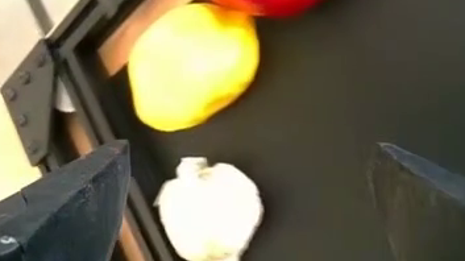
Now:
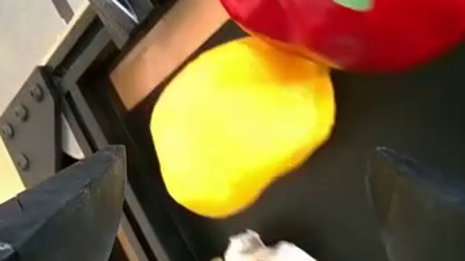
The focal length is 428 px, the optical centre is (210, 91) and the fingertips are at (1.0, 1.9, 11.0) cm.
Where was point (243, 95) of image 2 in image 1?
[194, 39]
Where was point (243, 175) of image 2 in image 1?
[193, 99]
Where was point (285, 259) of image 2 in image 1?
[222, 172]
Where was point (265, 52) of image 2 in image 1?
[210, 10]
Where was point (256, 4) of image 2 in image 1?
out of view
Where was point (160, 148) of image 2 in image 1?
[133, 80]
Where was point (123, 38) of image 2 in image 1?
[113, 11]
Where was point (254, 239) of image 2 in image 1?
[202, 162]
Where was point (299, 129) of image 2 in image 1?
[234, 64]
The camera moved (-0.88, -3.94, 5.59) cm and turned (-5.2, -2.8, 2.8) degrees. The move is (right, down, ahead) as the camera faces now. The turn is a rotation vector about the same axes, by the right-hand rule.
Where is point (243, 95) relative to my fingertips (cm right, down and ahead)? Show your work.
Match in image 1: (194, 39)
Lens distortion: small
Corrected for the turn = (194, 39) rotated by (5.2, 2.8, -2.8) degrees = (211, -1)
Shift in y = -1 - 95 = -96 px
Pixels from centre = -1 - 91 = -92 px
Depth = (focal length * move down - pixels from centre * move ahead) / shift = (428 * (-3.94) - (-92) * 5.59) / (-96) = (-1686.32 - (-514.28)) / (-96) = -1172.04 / (-96) = 12.2 cm
Right of the camera = (x - centre x) * depth / focal length = (243 - 210) * 12.2 / 428 = 0.9 cm
Down from the camera = (y - centre y) * depth / focal length = (95 - 91) * 12.2 / 428 = 0.1 cm
Offset = (right, down, depth) - fingertips = (0.9, 0.1, 12.2) - (1.0, 1.9, 11.0) = (-0.1, -1.8, 1.2) cm
Between the fingers? no
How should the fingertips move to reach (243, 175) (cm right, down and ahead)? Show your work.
Match in image 1: (193, 99)
Lens distortion: small
Corrected for the turn = (193, 99) rotated by (5.2, 2.8, -2.8) degrees = (213, 60)
Shift in y = 60 - 175 = -115 px
Pixels from centre = 60 - 91 = -31 px
Depth = (focal length * move down - pixels from centre * move ahead) / shift = (428 * (-3.94) - (-31) * 5.59) / (-115) = (-1686.32 - (-173.29)) / (-115) = -1513.03 / (-115) = 13.2 cm
Right of the camera = (x - centre x) * depth / focal length = (243 - 210) * 13.2 / 428 = 1.0 cm
Down from the camera = (y - centre y) * depth / focal length = (175 - 91) * 13.2 / 428 = 2.6 cm
Offset = (right, down, depth) - fingertips = (1.0, 2.6, 13.2) - (1.0, 1.9, 11.0) = (0.0, 0.7, 2.2) cm
Between the fingers? no
